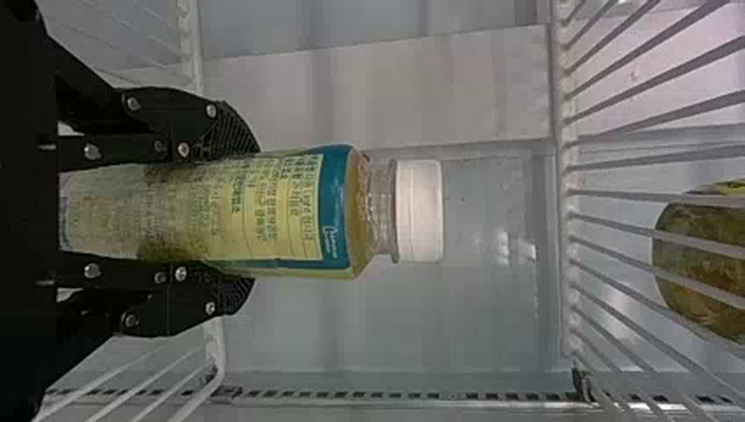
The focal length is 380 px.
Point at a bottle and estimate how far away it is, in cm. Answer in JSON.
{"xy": [294, 213], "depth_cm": 13.6}
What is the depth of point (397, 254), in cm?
14.8
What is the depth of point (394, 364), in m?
0.314
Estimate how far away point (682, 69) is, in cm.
15.0
